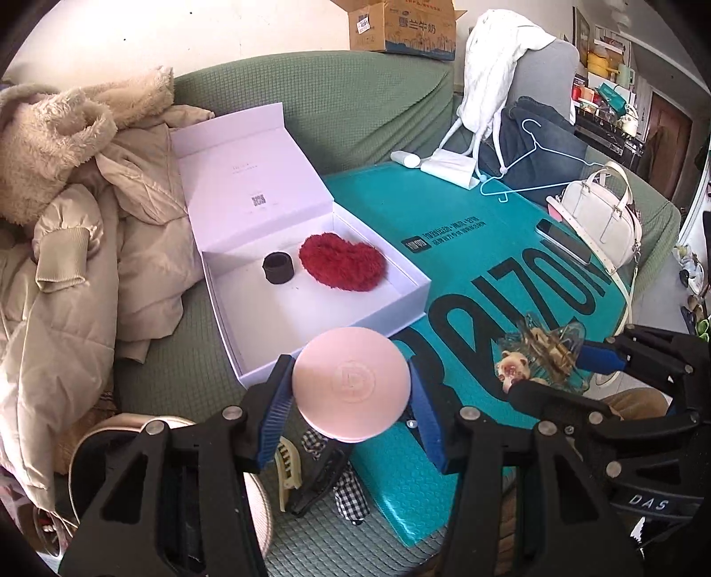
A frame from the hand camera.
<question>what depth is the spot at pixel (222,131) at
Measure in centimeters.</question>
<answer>Roughly 47.4 cm</answer>
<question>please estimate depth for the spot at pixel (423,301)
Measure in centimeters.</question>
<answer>Roughly 35.9 cm</answer>
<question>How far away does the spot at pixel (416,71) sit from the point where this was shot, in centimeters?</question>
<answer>Roughly 65.9 cm</answer>
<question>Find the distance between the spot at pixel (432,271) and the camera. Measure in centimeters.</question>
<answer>Roughly 45.1 cm</answer>
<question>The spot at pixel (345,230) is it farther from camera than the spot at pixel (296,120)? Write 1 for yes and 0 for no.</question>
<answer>0</answer>
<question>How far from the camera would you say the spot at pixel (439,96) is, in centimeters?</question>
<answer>Roughly 76.2 cm</answer>
